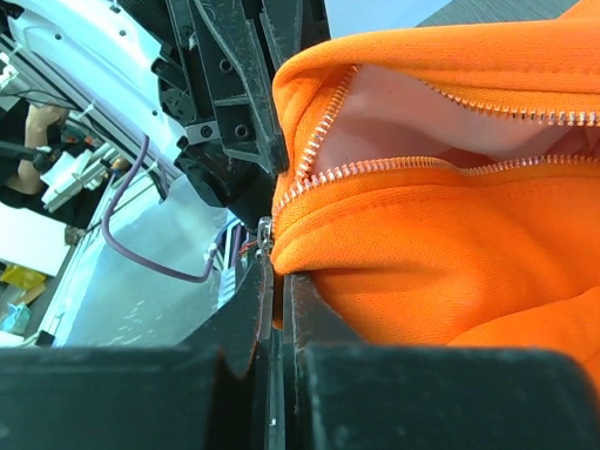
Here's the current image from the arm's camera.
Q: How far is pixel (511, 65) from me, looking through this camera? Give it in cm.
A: 10.6
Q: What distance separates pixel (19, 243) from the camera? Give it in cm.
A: 285.6
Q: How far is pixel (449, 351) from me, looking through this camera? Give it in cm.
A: 3.5
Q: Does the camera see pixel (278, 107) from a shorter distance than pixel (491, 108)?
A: no
